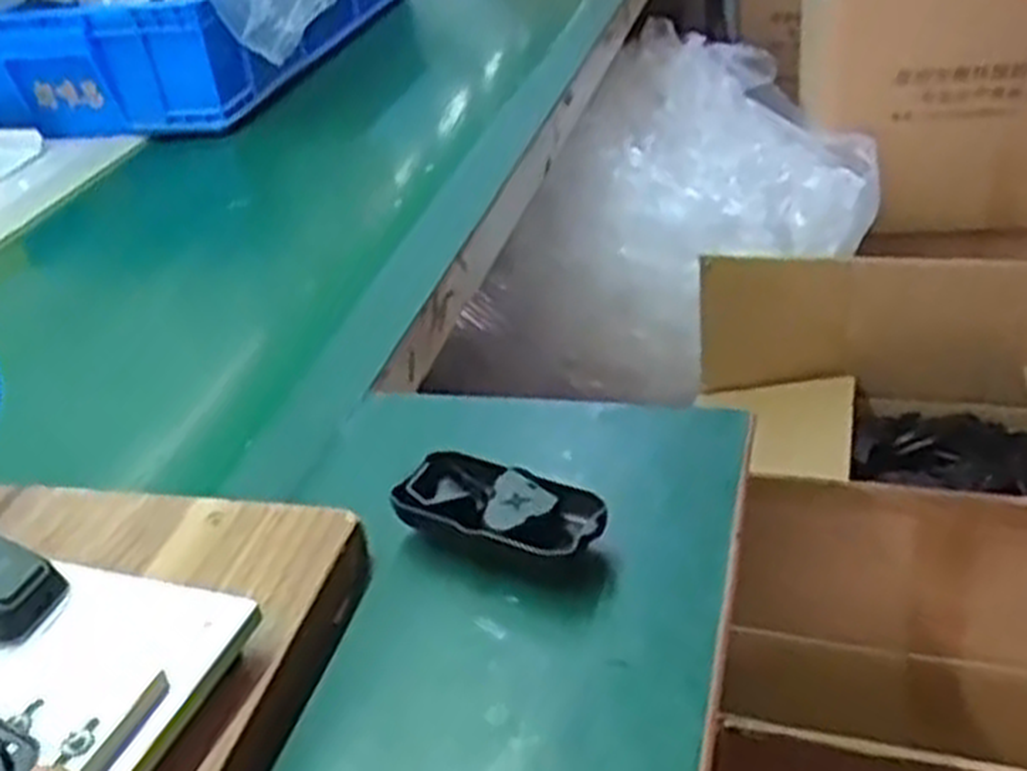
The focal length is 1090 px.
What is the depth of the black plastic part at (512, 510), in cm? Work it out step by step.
Edge pixels: (395, 485), (602, 534)
True size ≈ 11.1 cm
Size in pixels = sqrt((602 - 395)^2 + (534 - 485)^2) = 213 px
Depth = focal length * true size / size in pixels = 1090 * 11.1 / 213 = 56.8 cm
